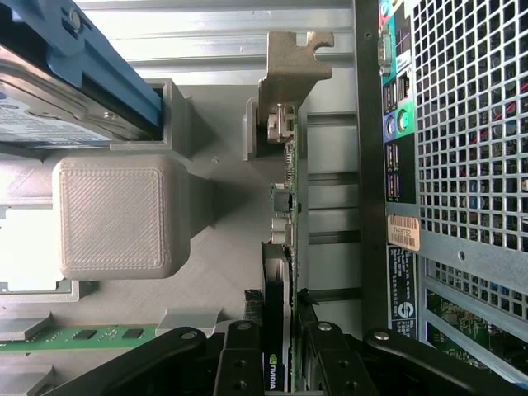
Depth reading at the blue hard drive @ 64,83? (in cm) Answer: Approx. 9.0 cm
